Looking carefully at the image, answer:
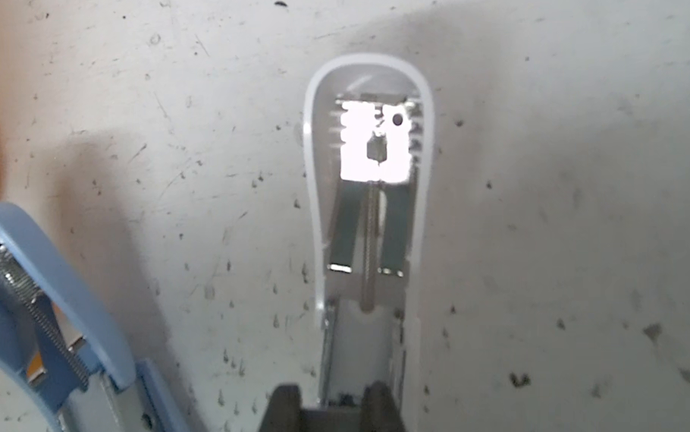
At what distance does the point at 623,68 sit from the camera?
12.3 cm

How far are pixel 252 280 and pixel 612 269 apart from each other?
0.089m

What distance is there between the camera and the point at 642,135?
122mm

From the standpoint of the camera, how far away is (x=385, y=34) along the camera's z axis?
13.8cm

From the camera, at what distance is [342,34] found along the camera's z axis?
0.141 m

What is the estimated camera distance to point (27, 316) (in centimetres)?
13.6

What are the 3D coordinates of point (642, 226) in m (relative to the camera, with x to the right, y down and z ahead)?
(0.068, 0.001, 0.122)

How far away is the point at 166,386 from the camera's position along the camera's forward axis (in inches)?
5.75

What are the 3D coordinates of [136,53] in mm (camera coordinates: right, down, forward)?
(-67, -49, 157)

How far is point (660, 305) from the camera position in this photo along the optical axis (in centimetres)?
12.1

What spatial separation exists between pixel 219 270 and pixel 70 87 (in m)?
0.079

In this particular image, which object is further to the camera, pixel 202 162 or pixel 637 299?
pixel 202 162

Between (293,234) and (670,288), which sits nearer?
(670,288)

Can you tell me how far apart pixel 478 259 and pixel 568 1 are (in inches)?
2.59

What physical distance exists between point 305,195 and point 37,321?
7.5 cm

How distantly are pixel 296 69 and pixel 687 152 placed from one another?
100 millimetres

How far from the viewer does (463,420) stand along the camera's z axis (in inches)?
5.14

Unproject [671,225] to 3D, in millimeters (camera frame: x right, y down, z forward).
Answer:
(74, 1, 121)

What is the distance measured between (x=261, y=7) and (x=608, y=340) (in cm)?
12.2

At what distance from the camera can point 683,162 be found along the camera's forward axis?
0.394 ft

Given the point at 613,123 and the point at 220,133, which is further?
the point at 220,133
